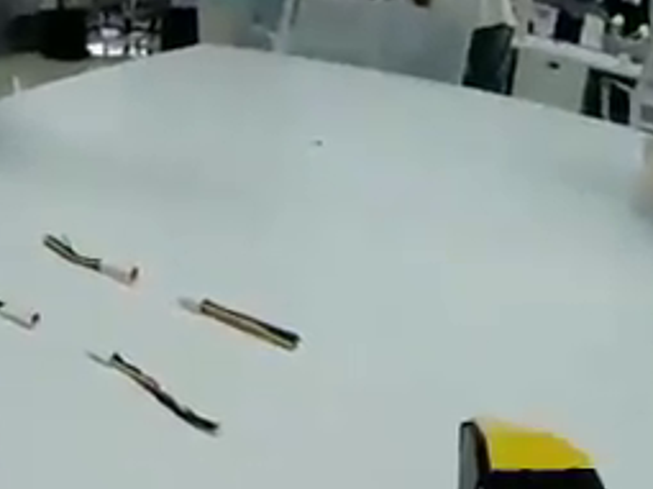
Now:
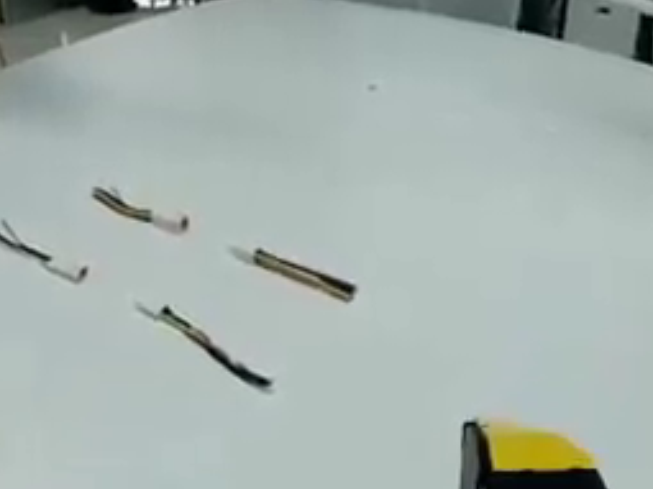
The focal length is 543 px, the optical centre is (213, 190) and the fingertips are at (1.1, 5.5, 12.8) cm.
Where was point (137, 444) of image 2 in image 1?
[88, 484]
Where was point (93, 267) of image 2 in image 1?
[44, 314]
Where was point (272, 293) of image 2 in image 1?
[219, 342]
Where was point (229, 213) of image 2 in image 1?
[176, 264]
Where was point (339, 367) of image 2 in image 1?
[287, 412]
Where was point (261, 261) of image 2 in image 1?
[208, 311]
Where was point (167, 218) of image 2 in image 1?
[117, 268]
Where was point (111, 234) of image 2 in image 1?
[61, 281]
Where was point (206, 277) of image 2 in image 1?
[154, 326]
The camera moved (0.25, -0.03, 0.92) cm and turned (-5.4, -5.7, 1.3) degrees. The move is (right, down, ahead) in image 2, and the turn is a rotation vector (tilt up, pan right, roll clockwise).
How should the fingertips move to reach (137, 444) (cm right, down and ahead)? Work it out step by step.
Same point in image 1: (88, 484)
Lens distortion: too large to triangulate
Estimated depth ~ 22.1 cm
Right of the camera ~ -3.4 cm
Down from the camera ~ 11.3 cm
From the fingertips = (right, down, depth) - fingertips = (-3.4, 11.3, 22.1) - (1.1, 5.5, 12.8) = (-4.5, 5.8, 9.3) cm
Would the fingertips close on that exact spot? no
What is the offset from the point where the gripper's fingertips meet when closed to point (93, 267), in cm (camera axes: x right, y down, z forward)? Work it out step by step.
Same point in image 1: (44, 314)
Lens distortion: too large to triangulate
Estimated depth ~ 33.5 cm
Right of the camera ~ -7.6 cm
Down from the camera ~ 4.9 cm
From the fingertips = (right, down, depth) - fingertips = (-7.6, 4.9, 33.5) - (1.1, 5.5, 12.8) = (-8.7, -0.6, 20.7) cm
Would the fingertips close on that exact spot? no
